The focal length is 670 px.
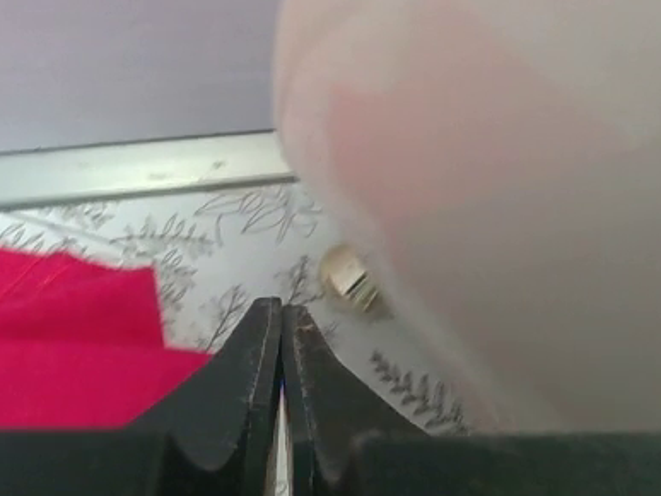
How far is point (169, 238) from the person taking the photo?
22.1 centimetres

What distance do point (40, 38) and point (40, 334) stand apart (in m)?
0.087

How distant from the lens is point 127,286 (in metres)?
0.199

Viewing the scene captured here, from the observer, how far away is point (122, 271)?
0.202 m

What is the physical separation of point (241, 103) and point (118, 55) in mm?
51

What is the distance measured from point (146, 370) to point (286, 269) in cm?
6.0

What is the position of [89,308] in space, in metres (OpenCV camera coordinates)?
(-0.071, 0.018, 0.193)

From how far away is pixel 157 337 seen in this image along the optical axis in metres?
0.197

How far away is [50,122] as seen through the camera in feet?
0.734

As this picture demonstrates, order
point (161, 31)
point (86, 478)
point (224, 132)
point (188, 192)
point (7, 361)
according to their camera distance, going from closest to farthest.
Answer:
point (86, 478) < point (7, 361) < point (161, 31) < point (188, 192) < point (224, 132)

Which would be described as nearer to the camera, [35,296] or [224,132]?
[35,296]

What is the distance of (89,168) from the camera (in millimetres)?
230

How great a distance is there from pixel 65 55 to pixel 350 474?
0.639 ft

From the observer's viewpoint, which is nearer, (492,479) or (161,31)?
(492,479)

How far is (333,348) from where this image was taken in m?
0.219

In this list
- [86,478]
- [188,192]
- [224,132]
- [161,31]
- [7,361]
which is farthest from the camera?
[224,132]

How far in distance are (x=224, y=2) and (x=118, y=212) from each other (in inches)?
3.02

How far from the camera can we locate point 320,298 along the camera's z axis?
0.225 meters

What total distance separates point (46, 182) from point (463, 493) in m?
0.220

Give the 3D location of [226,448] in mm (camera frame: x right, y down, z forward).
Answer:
(-11, 21, 71)

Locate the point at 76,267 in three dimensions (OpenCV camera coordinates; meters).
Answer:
(-0.078, 0.006, 0.200)

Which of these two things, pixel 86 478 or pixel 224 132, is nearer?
pixel 86 478

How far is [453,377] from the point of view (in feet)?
0.716
